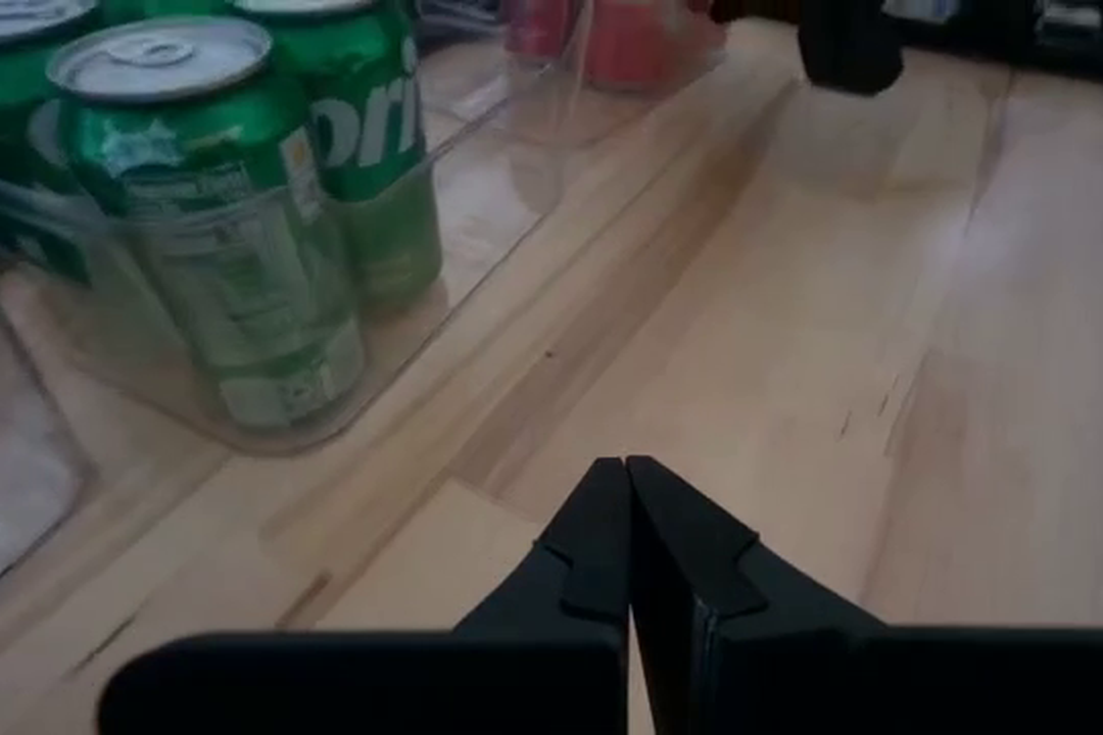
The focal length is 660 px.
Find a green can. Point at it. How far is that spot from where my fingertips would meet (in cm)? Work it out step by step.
Where the fingertips would meet: pixel (617, 489), depth ≈ 11.0 cm
Green can: pixel (186, 135), depth ≈ 15.8 cm
Forward = object depth − fingertip depth = 15.8 − 11.0 = 4.8 cm
Right of the fingertips ≈ -9.9 cm
Down from the fingertips ≈ -7.6 cm
Total distance = √(forward² + right² + down²) = √(4.8² + (-9.9)² + (-7.6)²) = 13.4 cm
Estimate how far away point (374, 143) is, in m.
0.221
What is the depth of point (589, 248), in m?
0.332
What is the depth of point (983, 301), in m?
0.307
